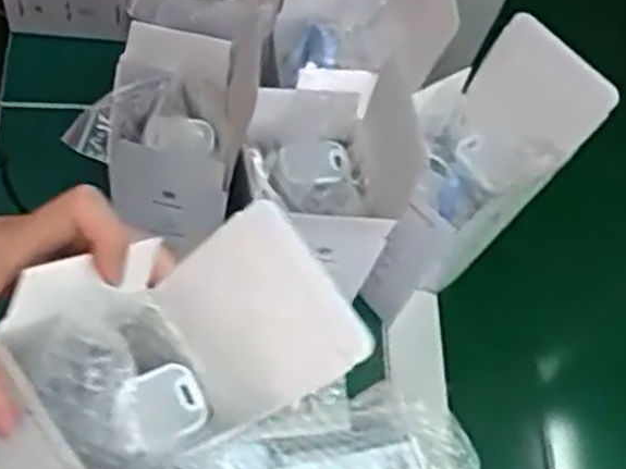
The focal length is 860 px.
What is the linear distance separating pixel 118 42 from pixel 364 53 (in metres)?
0.264

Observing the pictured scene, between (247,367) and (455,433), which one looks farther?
(455,433)

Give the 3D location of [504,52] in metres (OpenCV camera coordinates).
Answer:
(0.103, -0.098, 0.475)

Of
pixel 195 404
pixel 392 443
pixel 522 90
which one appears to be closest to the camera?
pixel 195 404

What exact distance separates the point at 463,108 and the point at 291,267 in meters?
0.237

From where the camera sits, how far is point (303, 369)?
326mm

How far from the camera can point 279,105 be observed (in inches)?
19.27

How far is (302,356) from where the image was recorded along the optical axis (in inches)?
12.80

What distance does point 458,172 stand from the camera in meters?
0.515

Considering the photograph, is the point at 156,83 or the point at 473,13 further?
the point at 473,13

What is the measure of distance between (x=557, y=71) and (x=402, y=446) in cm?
25.8

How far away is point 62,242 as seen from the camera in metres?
0.321

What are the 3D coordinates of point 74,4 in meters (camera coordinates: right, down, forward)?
(-0.188, -0.182, 0.662)

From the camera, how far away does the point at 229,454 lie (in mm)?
522

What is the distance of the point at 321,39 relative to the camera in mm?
515

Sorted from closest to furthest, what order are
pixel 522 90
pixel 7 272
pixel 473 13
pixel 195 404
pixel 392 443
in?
pixel 7 272, pixel 195 404, pixel 522 90, pixel 392 443, pixel 473 13

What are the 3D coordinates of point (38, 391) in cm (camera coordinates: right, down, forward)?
(-10.4, 6.0, 32.1)

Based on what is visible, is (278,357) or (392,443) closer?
(278,357)

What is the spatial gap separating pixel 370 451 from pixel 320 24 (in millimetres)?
272

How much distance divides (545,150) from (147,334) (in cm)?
25.0

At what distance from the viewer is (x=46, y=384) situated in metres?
0.321

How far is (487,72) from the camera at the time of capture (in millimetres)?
490

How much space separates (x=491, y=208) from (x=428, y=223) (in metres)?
0.038
